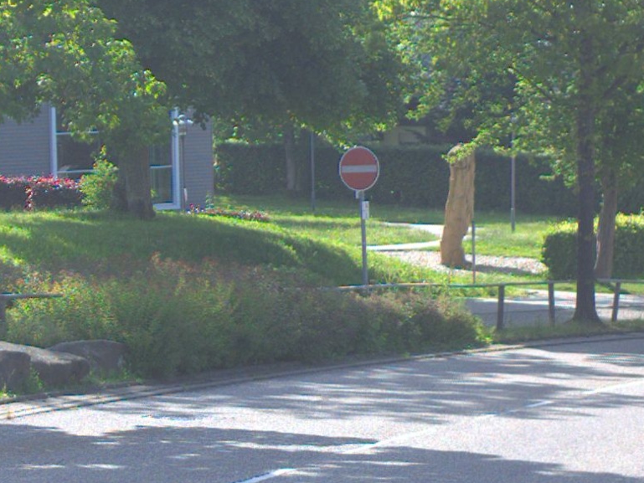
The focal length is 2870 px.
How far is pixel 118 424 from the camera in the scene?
24.4m

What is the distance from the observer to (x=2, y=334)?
2991 cm

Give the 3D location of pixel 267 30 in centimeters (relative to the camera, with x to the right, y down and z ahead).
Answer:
(-112, -430, 5904)

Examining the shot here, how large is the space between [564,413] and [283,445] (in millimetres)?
5054

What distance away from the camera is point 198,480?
1946 centimetres

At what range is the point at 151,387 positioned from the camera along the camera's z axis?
28.9 metres

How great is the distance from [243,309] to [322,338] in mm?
2190

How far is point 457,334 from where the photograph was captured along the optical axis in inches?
1535

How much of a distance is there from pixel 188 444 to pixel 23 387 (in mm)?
4315

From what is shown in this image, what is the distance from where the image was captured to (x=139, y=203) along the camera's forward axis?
2407 inches

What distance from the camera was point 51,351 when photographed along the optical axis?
27514 mm

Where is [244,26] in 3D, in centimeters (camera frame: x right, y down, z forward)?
(-148, -413, 5565)

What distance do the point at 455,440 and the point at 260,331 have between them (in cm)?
864

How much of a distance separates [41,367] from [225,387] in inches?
125

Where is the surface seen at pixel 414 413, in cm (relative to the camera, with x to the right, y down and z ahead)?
(86, 159, 2680)

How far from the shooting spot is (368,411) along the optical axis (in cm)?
2700

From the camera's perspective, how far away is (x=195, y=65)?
5499 centimetres
